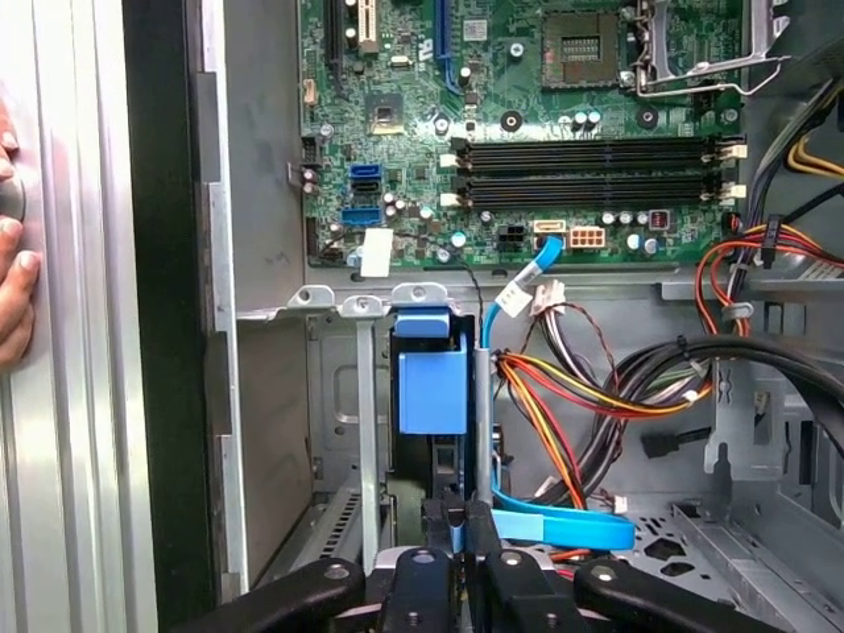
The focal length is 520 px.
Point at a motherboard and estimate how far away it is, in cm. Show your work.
Position in the image: (482, 128)
Edge pixels: (302, 134), (739, 134)
Span in pixels = 739 − 302 = 437 px
Actual span ≈ 24.3 cm
Distance from the camera = focal length × actual span ÷ span in pixels = 520 × 24.3 ÷ 437 = 28.9 cm
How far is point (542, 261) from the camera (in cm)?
24.9
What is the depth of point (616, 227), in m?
0.290
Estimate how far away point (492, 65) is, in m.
0.291
